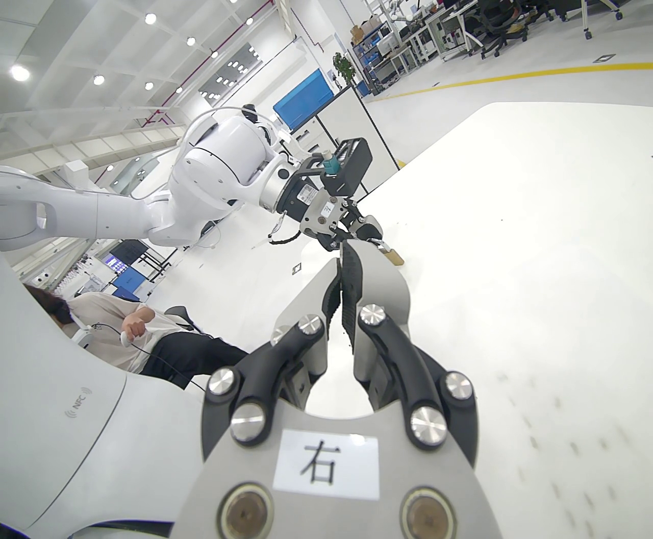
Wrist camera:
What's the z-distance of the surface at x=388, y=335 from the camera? 80 millimetres
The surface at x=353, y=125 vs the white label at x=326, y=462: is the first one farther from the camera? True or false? true
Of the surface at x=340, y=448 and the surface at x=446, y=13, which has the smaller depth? the surface at x=340, y=448
